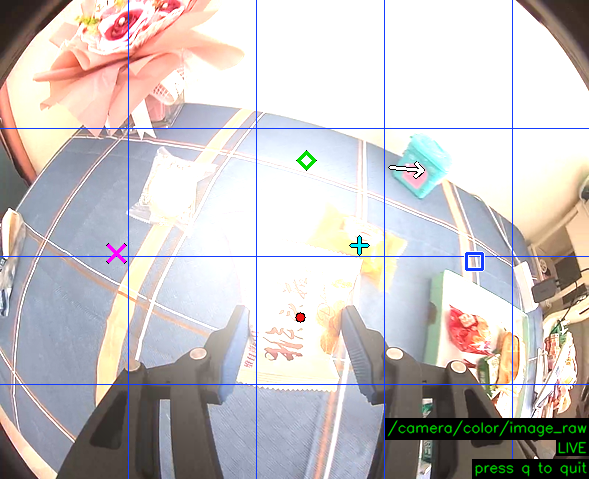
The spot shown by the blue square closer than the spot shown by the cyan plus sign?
nope
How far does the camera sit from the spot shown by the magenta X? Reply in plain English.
Measured from the camera, the spot shown by the magenta X is 20.1 cm away.
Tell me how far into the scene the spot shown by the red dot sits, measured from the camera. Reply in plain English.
Along the camera's viewing axis, the spot shown by the red dot is 11.8 cm out.
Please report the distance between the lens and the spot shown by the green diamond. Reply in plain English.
In camera coordinates, the spot shown by the green diamond has a depth of 32.0 cm.
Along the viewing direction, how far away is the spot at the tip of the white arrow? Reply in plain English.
The spot at the tip of the white arrow appears at a camera distance of 30.4 cm.
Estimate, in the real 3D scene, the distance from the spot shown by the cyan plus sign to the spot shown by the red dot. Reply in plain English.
Between the spot shown by the cyan plus sign and the spot shown by the red dot, the distance is 12.6 cm.
